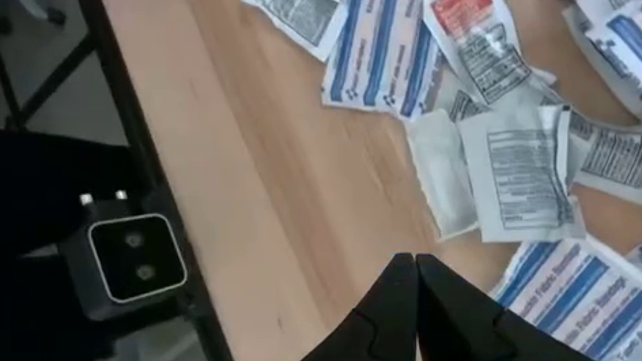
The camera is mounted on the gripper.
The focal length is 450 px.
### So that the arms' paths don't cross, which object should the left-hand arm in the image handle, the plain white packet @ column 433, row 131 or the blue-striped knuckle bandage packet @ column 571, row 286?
the plain white packet

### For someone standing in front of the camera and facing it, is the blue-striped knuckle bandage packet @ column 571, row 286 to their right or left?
left

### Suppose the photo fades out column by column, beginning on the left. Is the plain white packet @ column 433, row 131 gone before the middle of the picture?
no

